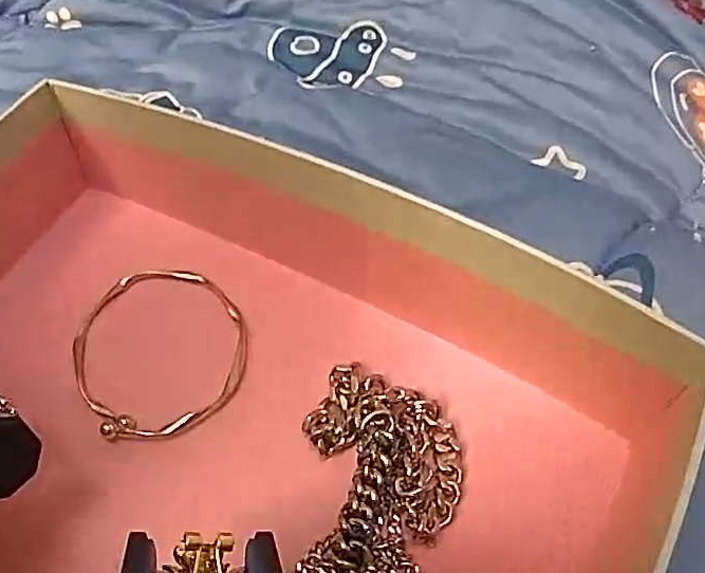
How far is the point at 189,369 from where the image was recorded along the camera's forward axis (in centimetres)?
17.3

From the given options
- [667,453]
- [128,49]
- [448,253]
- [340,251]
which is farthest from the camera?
[128,49]

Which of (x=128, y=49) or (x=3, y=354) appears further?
(x=128, y=49)

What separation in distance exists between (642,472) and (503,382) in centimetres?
4.6

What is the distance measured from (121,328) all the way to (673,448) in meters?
0.150

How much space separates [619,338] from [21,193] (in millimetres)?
175

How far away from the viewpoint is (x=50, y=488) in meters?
0.150

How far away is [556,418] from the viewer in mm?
169

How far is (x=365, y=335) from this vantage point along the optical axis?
0.181 m

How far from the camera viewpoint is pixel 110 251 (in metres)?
0.196

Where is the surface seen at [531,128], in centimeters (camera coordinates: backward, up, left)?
(-24.7, 6.3, -7.2)

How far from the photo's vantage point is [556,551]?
0.149 m

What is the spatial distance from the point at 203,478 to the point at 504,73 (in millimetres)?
201

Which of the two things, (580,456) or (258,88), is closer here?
(580,456)

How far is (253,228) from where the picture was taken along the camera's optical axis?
0.188 metres

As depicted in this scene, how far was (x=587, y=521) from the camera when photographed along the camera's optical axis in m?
0.153

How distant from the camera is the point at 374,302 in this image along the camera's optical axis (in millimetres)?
185

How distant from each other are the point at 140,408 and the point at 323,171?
0.079m

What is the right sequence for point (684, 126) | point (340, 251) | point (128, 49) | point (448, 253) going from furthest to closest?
1. point (128, 49)
2. point (684, 126)
3. point (340, 251)
4. point (448, 253)

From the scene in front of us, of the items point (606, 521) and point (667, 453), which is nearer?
point (667, 453)

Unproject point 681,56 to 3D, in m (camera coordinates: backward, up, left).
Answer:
(-0.264, 0.110, -0.158)

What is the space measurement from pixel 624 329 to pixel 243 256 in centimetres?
11.2

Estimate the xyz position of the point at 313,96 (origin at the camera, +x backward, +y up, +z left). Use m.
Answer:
(-0.250, 0.075, 0.013)
